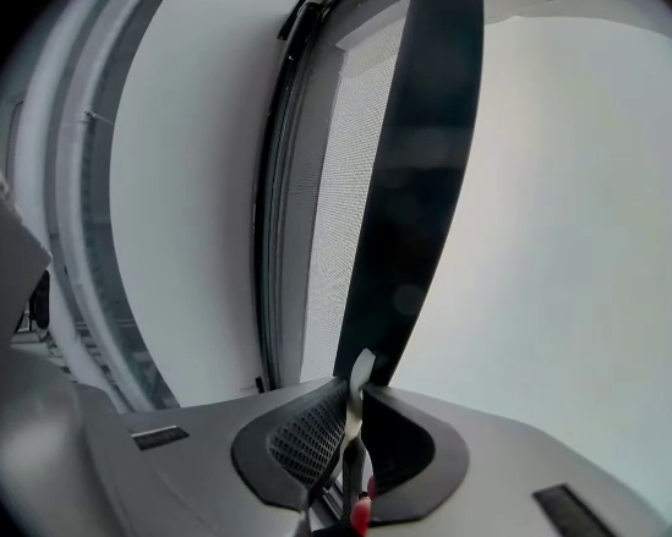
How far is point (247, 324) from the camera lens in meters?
0.430

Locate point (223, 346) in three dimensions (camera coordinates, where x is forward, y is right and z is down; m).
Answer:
(0.411, -0.287, 0.190)

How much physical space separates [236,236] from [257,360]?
350 millimetres

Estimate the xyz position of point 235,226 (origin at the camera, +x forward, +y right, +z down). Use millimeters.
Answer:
(342, -196, -82)

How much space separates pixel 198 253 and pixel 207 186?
0.409 feet

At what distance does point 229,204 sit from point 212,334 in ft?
0.963

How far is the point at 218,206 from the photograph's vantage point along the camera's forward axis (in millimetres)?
312

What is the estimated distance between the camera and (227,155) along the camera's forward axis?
0.285m

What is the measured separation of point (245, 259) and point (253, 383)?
40.3 centimetres

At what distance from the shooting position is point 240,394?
487 millimetres

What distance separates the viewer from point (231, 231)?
341 millimetres

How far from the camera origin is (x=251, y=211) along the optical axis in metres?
0.345

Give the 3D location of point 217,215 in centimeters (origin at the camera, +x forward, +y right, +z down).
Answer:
(31.6, -22.2, -9.9)

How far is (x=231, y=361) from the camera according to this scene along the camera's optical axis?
437mm

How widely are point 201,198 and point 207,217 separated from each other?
0.114ft

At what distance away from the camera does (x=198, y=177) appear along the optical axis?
27.5 centimetres

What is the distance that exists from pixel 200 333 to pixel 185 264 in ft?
0.544

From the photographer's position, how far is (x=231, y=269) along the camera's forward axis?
1.205 feet
